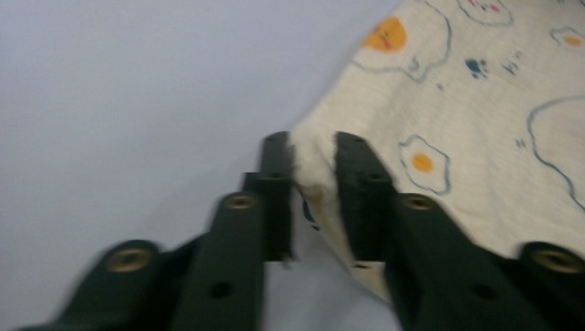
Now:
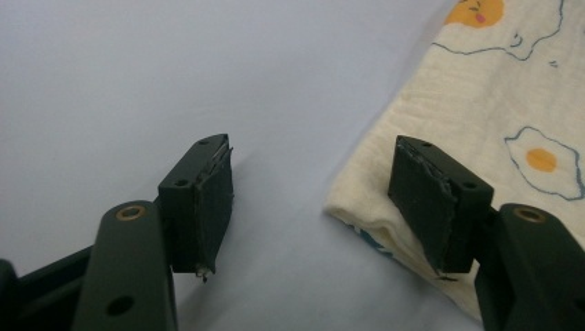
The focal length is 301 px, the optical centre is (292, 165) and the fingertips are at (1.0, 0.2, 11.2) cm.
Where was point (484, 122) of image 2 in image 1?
[385, 129]
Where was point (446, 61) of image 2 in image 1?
[361, 75]
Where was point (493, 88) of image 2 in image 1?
[394, 102]
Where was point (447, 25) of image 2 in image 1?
[362, 47]
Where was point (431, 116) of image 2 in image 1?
[347, 121]
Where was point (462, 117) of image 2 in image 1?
[369, 124]
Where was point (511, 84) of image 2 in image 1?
[407, 100]
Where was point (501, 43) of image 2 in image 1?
[402, 65]
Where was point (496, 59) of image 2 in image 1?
[398, 78]
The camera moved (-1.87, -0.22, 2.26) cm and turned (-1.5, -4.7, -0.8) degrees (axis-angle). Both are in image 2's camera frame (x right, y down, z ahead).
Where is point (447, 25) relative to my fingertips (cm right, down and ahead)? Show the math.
Same point in image 1: (362, 47)
Lens distortion: small
Corrected for the turn = (362, 47) rotated by (1.5, 4.7, 0.8) degrees = (391, 36)
Disparity in x = 391 - 447 = -56 px
Pixels from centre = 391 - 292 = 99 px
Depth = (focal length * move right - pixels from centre * move ahead) / disparity = (301 * (-1.87) - 99 * 2.26) / (-56) = (-562.87 - 223.74) / (-56) = -786.61 / (-56) = 14.0 cm
Right of the camera ≈ 7.3 cm
Down from the camera ≈ -6.7 cm
From the fingertips = (right, down, depth) - fingertips = (7.3, -6.7, 14.0) - (1.0, 0.2, 11.2) = (6.3, -6.9, 2.8) cm
Would closing now pinch that exact spot? no
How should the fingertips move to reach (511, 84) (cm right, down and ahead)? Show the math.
Same point in image 1: (407, 100)
Lens distortion: small
Corrected for the turn = (407, 100) rotated by (1.5, 4.7, 0.8) degrees = (438, 91)
Disparity in x = 438 - 511 = -73 px
Pixels from centre = 438 - 292 = 146 px
Depth = (focal length * move right - pixels from centre * move ahead) / disparity = (301 * (-1.87) - 146 * 2.26) / (-73) = (-562.87 - 329.96) / (-73) = -892.83 / (-73) = 12.2 cm
Right of the camera = (x - centre x) * depth / focal length = (511 - 292) * 12.2 / 301 = 8.9 cm
Down from the camera = (y - centre y) * depth / focal length = (84 - 165) * 12.2 / 301 = -3.3 cm
From the fingertips = (right, down, depth) - fingertips = (8.9, -3.3, 12.2) - (1.0, 0.2, 11.2) = (7.9, -3.5, 1.0) cm
Would closing now pinch that exact spot? no
